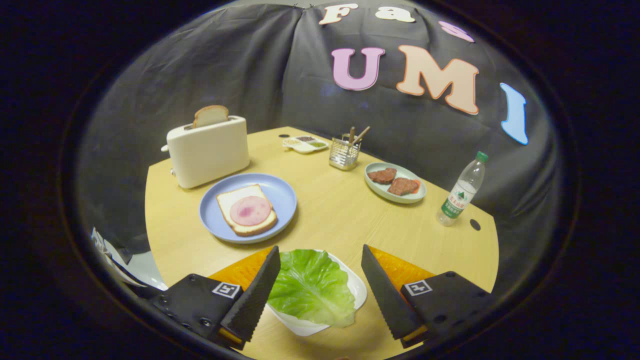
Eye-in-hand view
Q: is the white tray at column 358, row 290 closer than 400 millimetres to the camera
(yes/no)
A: yes
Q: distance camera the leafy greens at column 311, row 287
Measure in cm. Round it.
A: 19
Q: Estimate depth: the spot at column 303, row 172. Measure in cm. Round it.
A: 48
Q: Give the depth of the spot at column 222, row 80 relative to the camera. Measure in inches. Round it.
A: 22
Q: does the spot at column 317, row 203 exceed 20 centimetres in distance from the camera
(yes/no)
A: yes
